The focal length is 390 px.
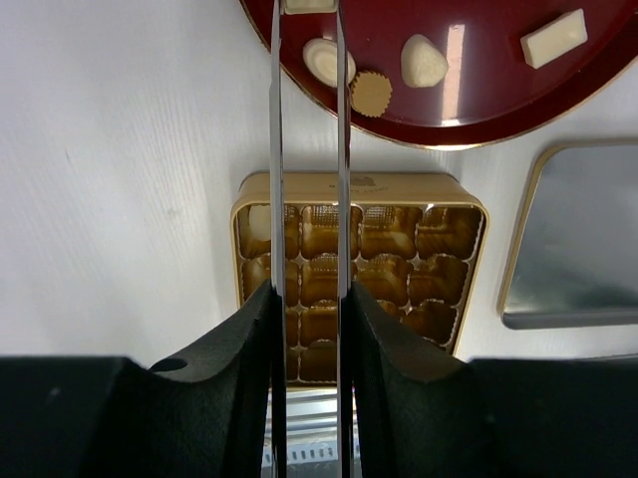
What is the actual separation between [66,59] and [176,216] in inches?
5.13

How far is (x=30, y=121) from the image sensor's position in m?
0.28

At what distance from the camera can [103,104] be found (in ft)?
0.90

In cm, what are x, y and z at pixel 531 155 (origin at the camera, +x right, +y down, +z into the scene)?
(17.0, -6.9, 31.2)

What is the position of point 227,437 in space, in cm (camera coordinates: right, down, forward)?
(-1.5, 3.1, 6.1)

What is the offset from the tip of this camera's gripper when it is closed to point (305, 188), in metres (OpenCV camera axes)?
(-0.007, -0.055, 0.128)

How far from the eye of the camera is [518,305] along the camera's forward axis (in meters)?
0.39

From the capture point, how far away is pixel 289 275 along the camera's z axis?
30.0 centimetres

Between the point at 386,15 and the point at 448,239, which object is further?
the point at 448,239

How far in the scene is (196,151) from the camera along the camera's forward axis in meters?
0.30

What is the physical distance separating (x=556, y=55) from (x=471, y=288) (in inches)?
6.74

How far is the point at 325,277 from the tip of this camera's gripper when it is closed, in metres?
0.17

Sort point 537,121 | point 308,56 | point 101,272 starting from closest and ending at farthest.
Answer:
point 308,56
point 537,121
point 101,272

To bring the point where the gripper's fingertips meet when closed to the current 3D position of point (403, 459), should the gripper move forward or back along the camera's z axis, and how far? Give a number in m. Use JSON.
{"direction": "back", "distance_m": 0.089}

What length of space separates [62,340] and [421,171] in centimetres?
37.1

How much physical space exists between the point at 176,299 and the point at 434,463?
347 millimetres

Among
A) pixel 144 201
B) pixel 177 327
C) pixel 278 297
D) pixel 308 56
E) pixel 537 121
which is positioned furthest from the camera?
pixel 177 327

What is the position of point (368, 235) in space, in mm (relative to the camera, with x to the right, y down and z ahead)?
(38, -4, 310)

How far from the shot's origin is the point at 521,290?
0.38 meters

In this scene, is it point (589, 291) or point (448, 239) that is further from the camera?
point (589, 291)

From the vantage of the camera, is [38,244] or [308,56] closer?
[308,56]

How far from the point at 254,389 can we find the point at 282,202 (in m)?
0.08

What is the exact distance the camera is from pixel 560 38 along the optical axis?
25.4 centimetres

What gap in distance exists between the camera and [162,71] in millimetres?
268

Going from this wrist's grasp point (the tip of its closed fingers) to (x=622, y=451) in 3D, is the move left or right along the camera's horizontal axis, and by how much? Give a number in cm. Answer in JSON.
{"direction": "right", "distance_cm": 2.7}

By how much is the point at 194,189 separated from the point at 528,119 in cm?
25.6

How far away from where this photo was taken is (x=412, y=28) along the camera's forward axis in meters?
0.26
